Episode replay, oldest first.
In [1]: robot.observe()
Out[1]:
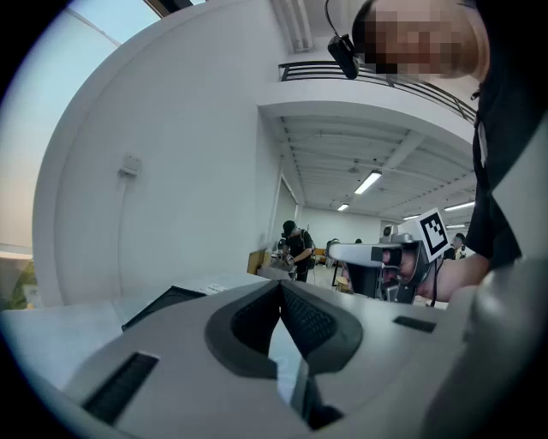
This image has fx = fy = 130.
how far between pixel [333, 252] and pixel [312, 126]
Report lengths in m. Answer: 2.21 m
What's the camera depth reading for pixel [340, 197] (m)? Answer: 4.21 m
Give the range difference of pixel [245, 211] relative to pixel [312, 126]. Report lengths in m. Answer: -0.31 m
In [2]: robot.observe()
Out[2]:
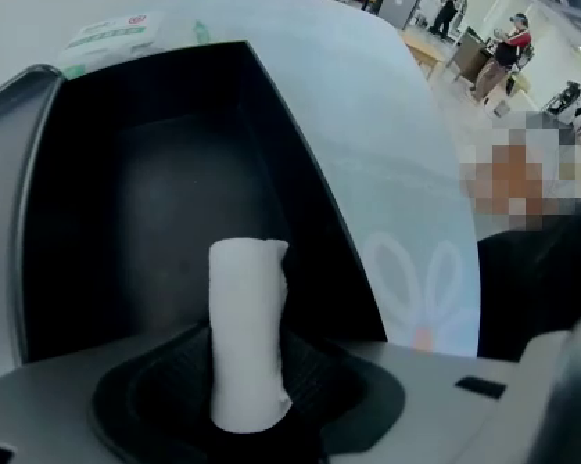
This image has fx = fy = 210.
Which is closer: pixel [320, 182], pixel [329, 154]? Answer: Pixel [320, 182]
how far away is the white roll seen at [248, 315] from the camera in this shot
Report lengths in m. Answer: 0.09 m
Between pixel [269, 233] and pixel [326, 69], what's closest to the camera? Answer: Pixel [269, 233]
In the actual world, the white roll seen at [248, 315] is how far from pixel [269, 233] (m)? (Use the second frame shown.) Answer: 0.05 m
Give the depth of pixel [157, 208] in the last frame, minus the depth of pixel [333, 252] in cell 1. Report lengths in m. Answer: -0.06 m
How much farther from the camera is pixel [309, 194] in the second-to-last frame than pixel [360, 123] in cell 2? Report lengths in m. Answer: 4.47 m
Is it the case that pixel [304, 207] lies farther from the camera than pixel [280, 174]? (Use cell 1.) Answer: Yes
